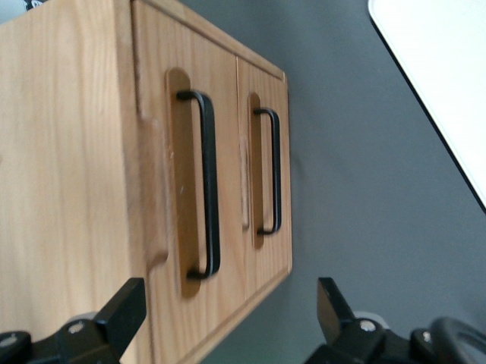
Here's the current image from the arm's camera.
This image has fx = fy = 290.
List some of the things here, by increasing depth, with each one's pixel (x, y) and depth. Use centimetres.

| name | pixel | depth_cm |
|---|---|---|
| wooden cabinet | [138, 137] | 23.4 |
| white board | [440, 45] | 37.5 |

